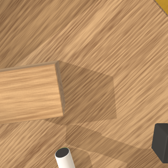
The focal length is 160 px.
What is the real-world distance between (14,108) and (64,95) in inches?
1.75

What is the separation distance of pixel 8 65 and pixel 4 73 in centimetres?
3.0

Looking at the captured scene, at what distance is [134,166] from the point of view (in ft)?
0.530

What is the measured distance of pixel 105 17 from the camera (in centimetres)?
12.7

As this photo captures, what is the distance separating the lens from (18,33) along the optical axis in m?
0.124

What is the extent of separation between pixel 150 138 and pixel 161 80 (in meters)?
0.056

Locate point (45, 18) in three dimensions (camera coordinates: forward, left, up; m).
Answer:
(0.123, 0.031, 0.052)

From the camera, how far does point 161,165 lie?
16.3cm

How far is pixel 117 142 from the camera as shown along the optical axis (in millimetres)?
154

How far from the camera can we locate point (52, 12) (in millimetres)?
123

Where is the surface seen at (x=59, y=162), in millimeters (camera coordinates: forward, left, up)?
(140, 21, -69)

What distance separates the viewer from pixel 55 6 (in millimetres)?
122

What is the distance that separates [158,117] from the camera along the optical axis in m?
0.151

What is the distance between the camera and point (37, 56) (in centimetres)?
13.0

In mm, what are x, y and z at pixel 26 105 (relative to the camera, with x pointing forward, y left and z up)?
(110, 41, -15)
